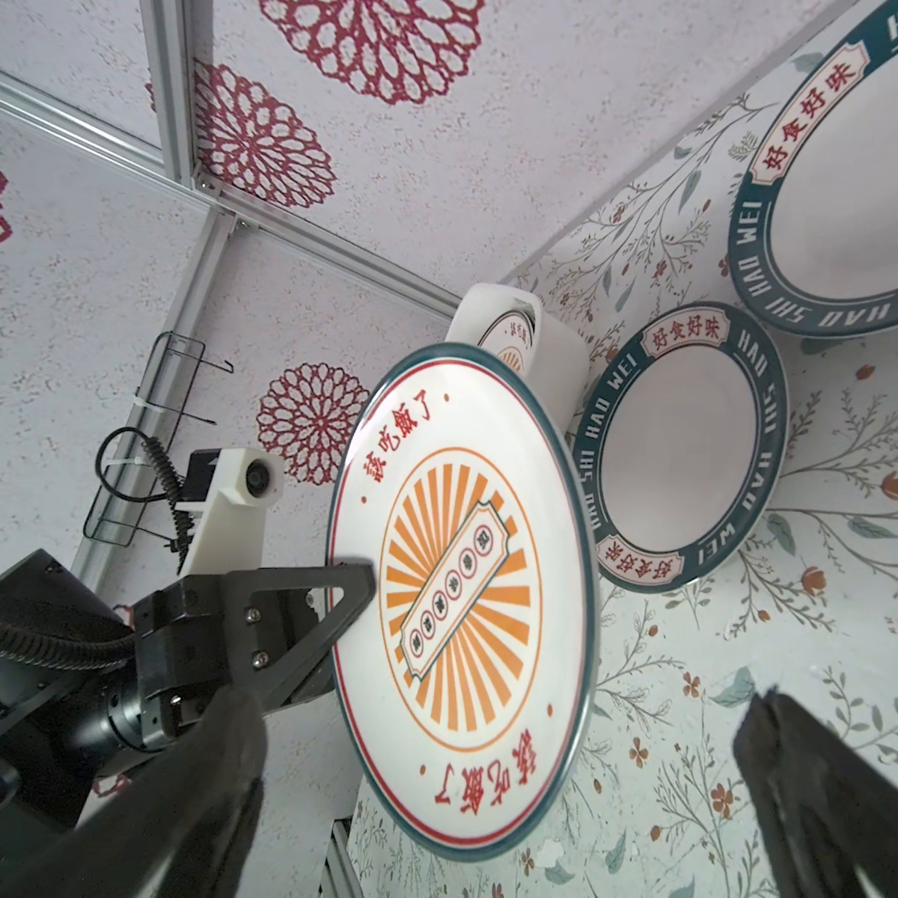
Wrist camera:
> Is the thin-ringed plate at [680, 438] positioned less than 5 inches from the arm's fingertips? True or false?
false
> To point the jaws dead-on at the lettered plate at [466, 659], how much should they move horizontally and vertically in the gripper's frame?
0.7 inches to the left, 2.9 inches down
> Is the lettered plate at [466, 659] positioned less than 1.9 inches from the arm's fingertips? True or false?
false
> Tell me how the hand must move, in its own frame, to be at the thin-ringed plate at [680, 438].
4.4 inches to the right, 2.4 inches down, 9.1 inches forward
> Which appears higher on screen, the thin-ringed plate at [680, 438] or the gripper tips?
the thin-ringed plate at [680, 438]
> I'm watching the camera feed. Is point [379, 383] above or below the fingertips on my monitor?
above
